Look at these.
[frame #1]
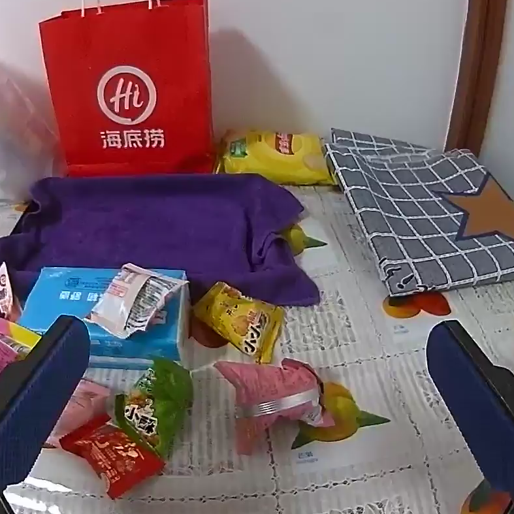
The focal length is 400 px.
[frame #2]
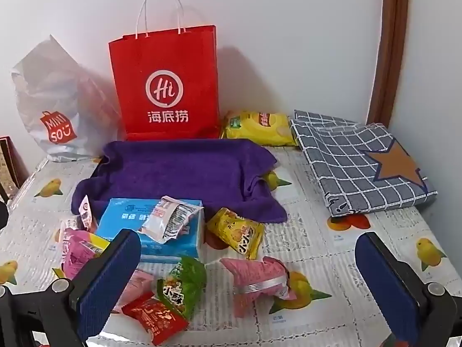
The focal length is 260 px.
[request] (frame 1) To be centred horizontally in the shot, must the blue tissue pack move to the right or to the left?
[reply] Right
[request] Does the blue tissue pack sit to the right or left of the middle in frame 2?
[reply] Left
